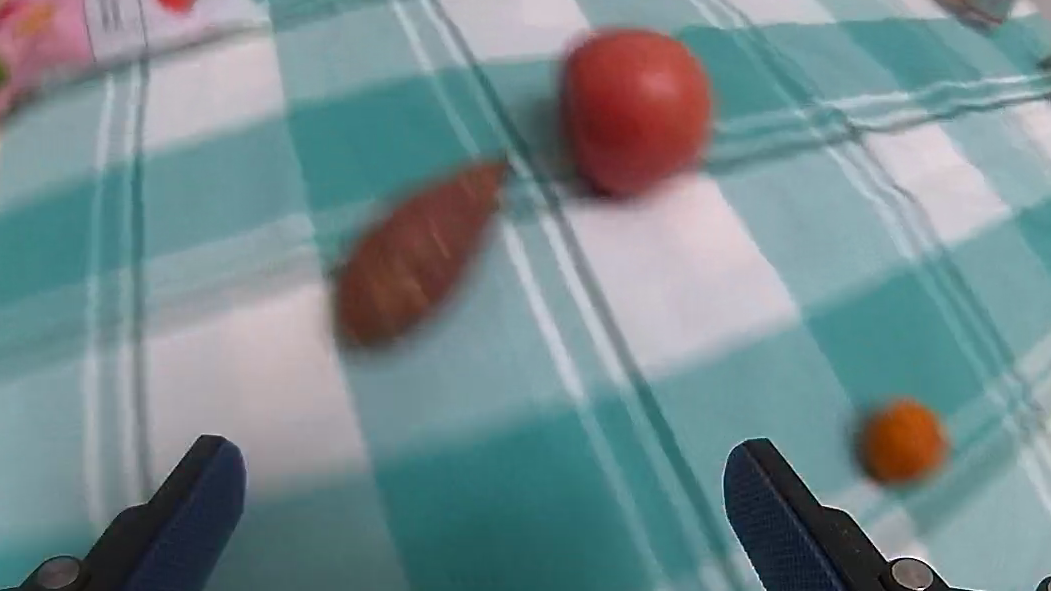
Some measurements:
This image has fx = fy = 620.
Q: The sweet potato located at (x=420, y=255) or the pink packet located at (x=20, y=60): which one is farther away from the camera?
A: the pink packet
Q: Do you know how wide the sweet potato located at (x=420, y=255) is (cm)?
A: about 3.5 cm
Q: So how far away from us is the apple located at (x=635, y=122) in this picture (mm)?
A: about 213 mm
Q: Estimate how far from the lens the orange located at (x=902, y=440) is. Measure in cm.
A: about 17.2 cm
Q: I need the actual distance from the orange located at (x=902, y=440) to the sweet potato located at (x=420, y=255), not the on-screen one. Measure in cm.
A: about 17.9 cm
